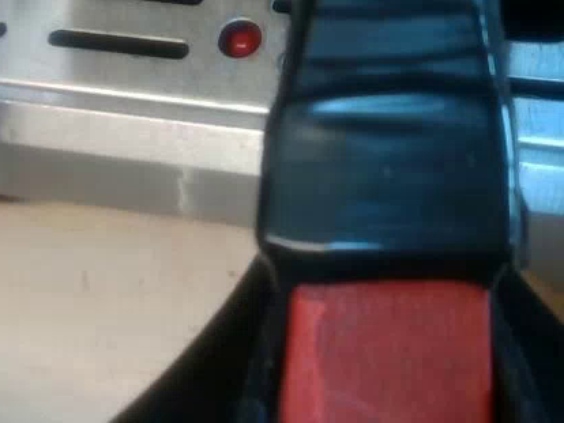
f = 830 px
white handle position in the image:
White handle not found
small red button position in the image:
(240, 41)
